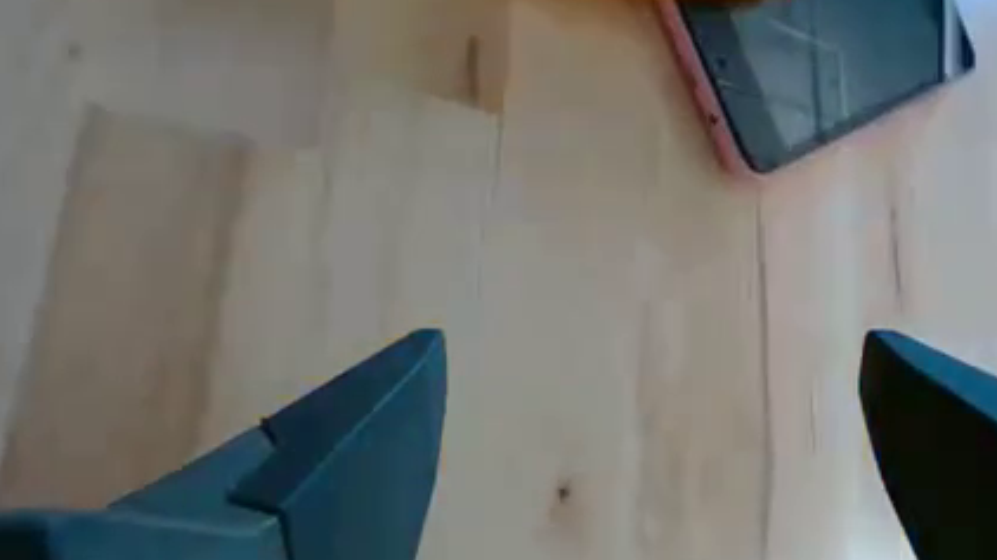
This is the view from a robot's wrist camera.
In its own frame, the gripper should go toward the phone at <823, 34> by 6.5 centimeters right and 2.9 centimeters up.
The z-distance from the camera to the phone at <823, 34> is 25.8 centimeters.
